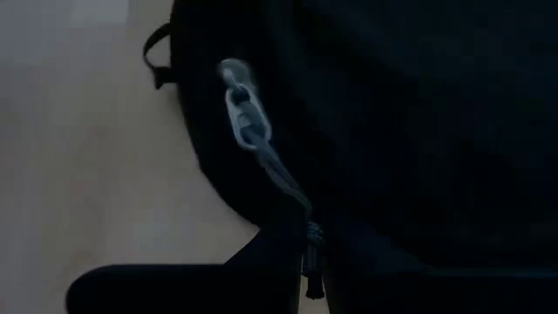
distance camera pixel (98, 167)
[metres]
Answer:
0.182 metres
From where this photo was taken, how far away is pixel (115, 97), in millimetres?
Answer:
197 millimetres
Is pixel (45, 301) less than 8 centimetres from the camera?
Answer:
No
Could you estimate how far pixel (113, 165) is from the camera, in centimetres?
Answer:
18.3 centimetres
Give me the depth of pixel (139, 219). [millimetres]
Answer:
173 millimetres
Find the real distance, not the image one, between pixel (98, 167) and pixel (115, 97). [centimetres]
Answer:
5.1 centimetres
